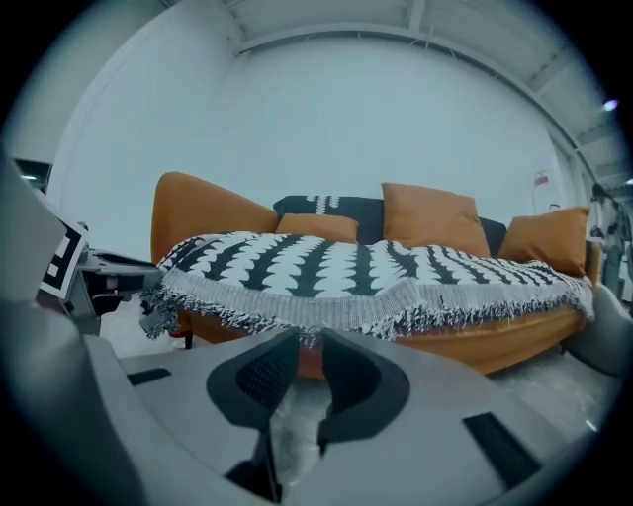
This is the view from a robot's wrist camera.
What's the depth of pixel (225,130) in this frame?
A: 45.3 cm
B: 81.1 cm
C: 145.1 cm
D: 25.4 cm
B
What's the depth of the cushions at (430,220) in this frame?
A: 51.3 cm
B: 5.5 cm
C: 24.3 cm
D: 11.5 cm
A
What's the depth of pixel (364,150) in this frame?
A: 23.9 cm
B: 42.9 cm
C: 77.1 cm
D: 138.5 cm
C
